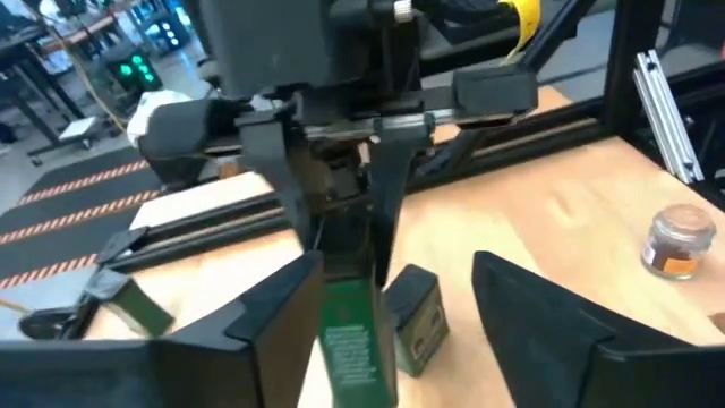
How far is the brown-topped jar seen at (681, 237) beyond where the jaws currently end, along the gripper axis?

16.9 cm.

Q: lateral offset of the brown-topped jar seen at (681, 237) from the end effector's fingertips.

Right: 24.2 cm.

